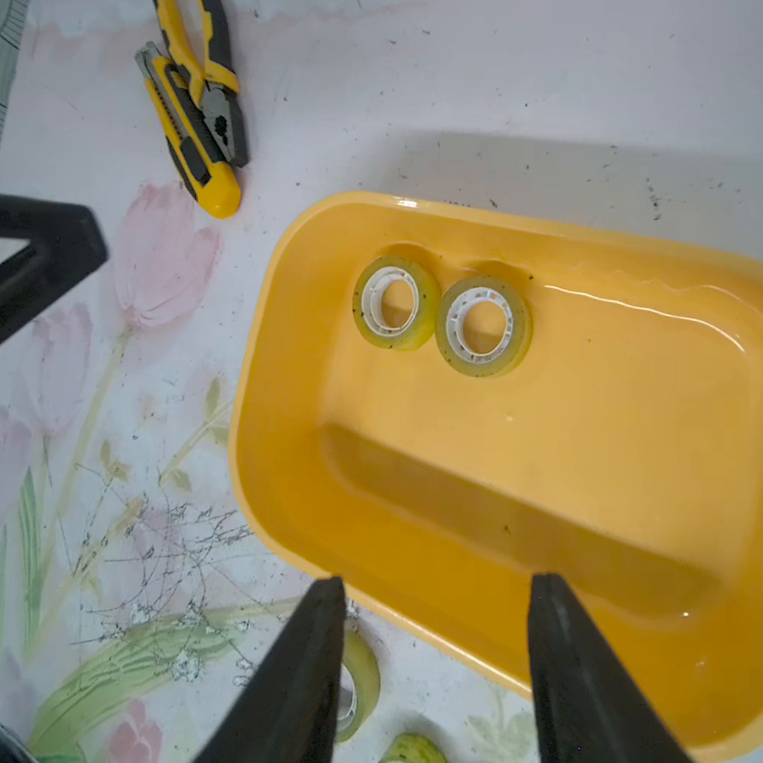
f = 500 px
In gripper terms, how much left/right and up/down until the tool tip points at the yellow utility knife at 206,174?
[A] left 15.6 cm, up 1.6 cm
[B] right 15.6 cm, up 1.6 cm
A
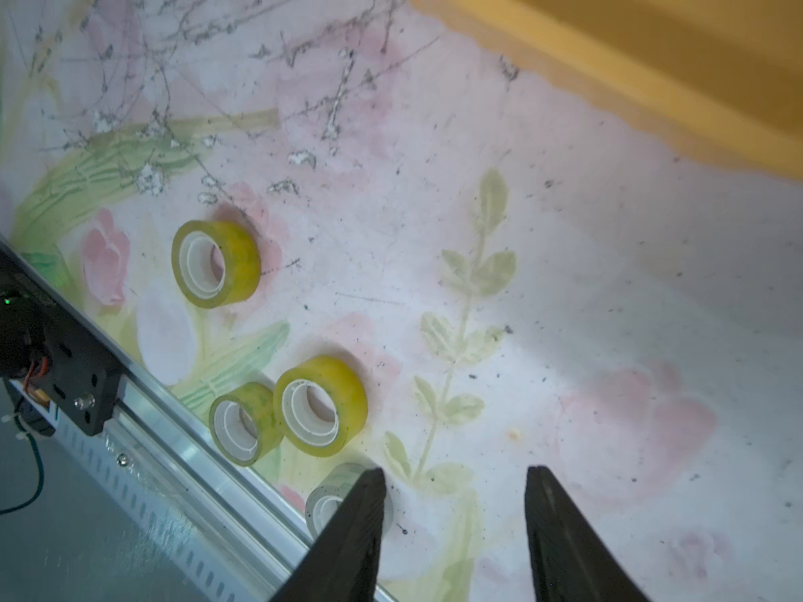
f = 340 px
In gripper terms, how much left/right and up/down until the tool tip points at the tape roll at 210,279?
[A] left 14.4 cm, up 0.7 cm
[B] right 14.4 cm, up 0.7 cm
A
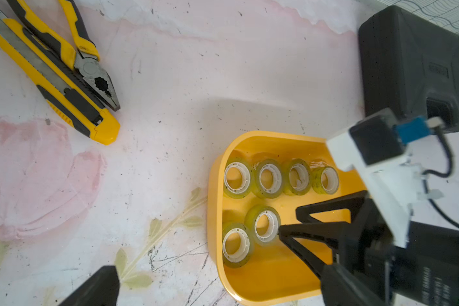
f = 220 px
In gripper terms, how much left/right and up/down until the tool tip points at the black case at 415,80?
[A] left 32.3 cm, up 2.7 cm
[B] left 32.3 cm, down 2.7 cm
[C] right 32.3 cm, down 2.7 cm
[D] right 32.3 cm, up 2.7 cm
D
